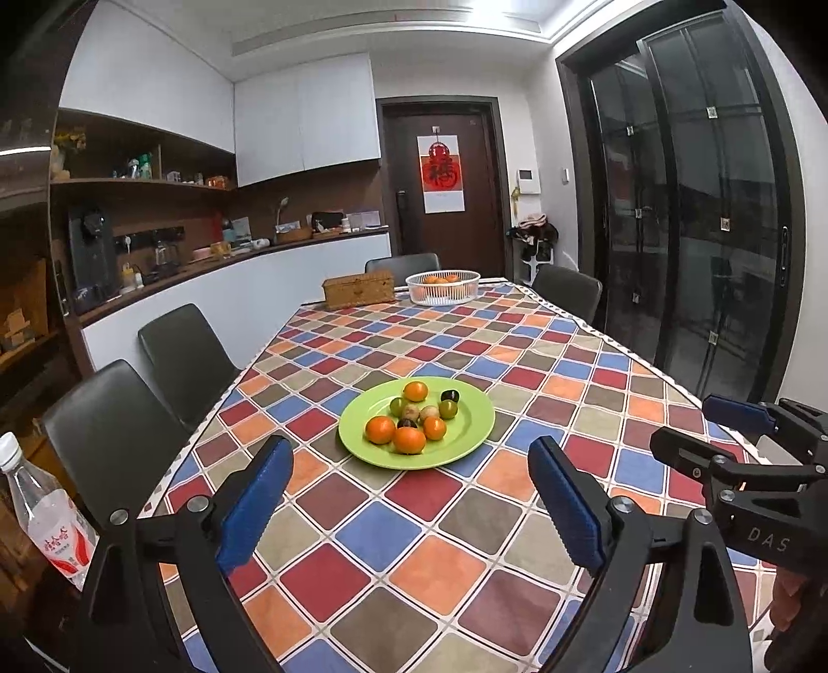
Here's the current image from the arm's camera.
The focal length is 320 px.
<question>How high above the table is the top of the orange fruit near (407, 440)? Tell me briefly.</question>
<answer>Its top is 4.0 cm up.</answer>
